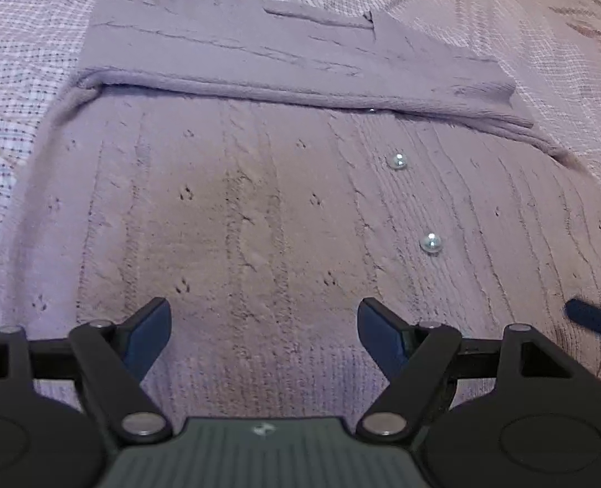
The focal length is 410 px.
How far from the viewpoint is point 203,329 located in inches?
6.50

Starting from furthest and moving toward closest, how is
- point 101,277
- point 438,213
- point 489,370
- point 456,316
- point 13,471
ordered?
point 438,213 → point 456,316 → point 101,277 → point 489,370 → point 13,471

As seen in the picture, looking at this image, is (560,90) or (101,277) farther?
(560,90)

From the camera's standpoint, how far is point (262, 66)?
30.1cm

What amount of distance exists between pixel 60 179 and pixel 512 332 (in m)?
0.21

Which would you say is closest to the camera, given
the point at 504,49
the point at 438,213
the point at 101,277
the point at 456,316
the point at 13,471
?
the point at 13,471

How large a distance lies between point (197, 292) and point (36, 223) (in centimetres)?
8.6

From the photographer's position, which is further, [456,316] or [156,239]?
[456,316]

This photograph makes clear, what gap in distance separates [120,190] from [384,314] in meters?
0.14

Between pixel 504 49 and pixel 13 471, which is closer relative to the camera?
pixel 13 471

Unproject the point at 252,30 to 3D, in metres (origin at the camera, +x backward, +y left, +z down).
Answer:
(-0.349, 0.042, -0.201)

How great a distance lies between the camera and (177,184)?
0.20 meters

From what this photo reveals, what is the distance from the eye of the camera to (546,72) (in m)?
0.56

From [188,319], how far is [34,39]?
0.29 metres

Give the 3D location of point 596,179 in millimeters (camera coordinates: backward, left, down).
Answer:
(-332, -303, -58)

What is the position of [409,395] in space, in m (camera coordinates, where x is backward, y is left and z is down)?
(-0.072, -0.021, 0.029)

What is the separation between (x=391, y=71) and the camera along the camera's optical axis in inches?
14.29

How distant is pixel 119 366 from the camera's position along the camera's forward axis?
78mm

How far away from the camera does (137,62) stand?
0.26 m

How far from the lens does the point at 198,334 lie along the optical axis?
0.535 feet

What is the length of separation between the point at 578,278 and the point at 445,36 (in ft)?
1.32

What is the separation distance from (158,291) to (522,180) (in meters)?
0.28

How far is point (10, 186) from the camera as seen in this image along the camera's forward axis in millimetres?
179
